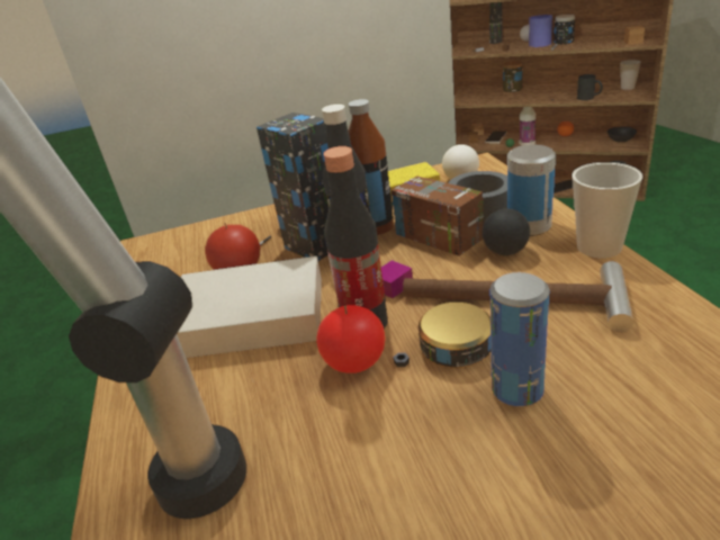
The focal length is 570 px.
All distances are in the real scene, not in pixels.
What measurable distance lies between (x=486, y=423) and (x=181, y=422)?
0.954 feet

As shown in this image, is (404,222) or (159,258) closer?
(404,222)

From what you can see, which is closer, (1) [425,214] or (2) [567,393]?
(2) [567,393]

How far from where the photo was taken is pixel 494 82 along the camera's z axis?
268.7 centimetres

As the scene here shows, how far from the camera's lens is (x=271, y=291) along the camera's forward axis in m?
0.749

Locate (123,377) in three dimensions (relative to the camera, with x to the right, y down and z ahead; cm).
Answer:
(-18.1, 8.2, 43.8)

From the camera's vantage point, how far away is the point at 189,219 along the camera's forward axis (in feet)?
4.087

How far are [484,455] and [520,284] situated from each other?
164mm

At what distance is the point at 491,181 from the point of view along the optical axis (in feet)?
3.146

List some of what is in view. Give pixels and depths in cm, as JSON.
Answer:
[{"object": "box", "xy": [297, 180], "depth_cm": 81.0}, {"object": "hammer", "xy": [558, 293], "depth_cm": 70.2}, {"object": "block", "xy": [395, 278], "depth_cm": 76.6}, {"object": "ball", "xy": [505, 232], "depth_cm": 78.3}]

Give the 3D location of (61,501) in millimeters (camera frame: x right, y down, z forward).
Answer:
(-794, 615, 1524)

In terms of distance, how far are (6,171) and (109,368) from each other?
158 millimetres

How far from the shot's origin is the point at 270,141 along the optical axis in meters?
0.812

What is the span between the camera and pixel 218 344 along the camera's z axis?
713 mm

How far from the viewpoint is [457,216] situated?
0.805 m

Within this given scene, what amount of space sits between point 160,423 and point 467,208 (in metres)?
0.513

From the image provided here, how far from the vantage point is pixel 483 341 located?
0.629 metres

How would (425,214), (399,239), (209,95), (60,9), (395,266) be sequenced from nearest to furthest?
1. (395,266)
2. (425,214)
3. (399,239)
4. (60,9)
5. (209,95)
